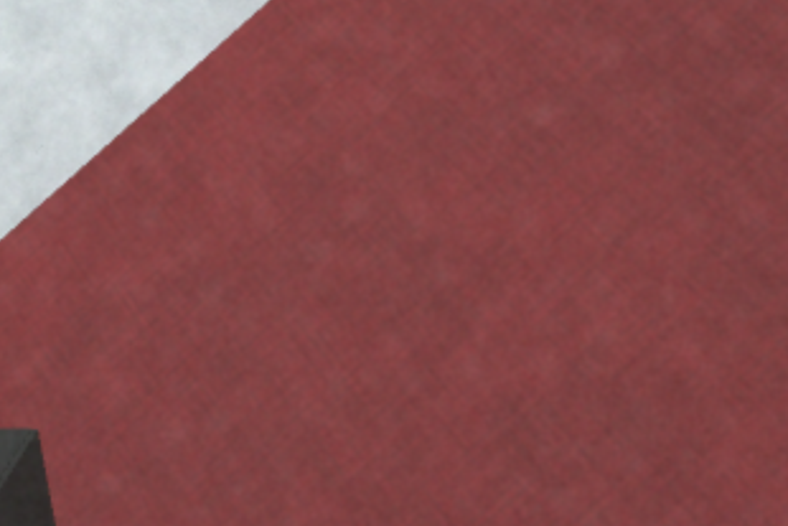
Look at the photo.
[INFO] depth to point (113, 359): 16.7 cm
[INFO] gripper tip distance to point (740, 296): 8.1 cm
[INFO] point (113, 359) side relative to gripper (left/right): Left
